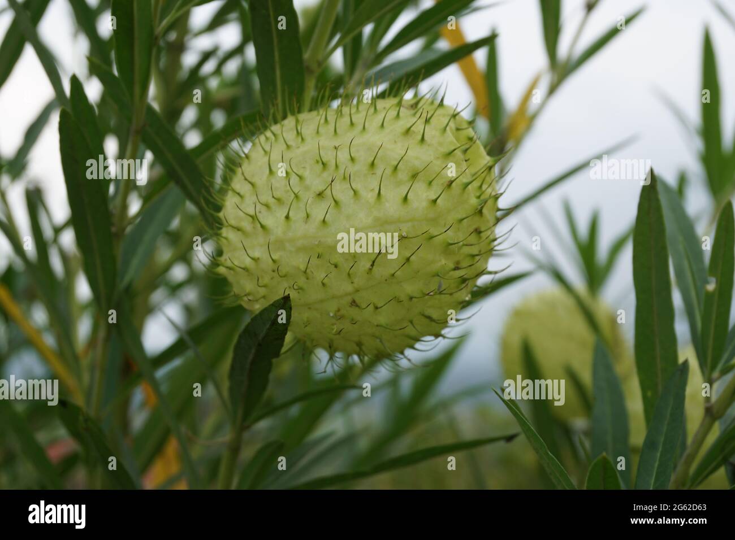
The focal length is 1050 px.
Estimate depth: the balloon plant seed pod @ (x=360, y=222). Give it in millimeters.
I'd say 213 millimeters.

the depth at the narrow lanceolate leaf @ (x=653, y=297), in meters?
It's roughly 0.250 meters from the lens.

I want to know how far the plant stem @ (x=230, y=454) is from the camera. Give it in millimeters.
The plant stem @ (x=230, y=454) sits about 257 millimeters away.

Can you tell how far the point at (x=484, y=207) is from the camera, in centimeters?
Roughly 22.5 centimeters from the viewpoint.

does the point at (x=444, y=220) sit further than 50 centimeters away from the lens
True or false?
False

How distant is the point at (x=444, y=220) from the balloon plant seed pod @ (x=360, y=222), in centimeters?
Around 1.8 centimeters, point to point.

